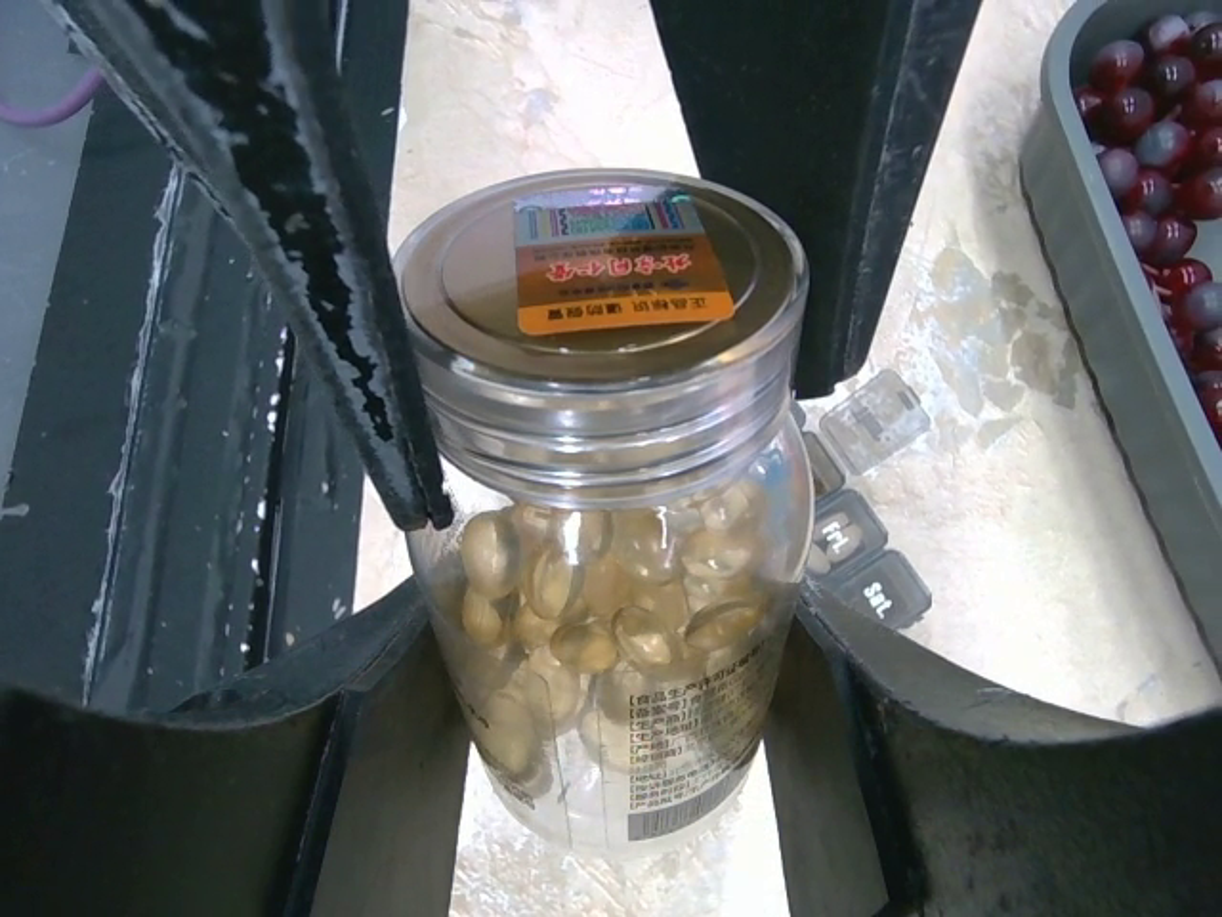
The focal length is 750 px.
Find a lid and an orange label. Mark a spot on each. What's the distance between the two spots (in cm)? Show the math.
Lid: pixel (652, 386), depth ≈ 6.1 cm
Orange label: pixel (642, 277), depth ≈ 6.7 cm
Difference across the image ≈ 1.0 cm
Depth difference = 6.7 − 6.1 = 0.6 cm
Distance = √(difference across the image² + depth difference²) = √(1.0² + 0.6²) = 1.2 cm
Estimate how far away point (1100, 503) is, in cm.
31.8
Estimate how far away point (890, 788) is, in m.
0.07
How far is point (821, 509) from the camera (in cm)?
30.0
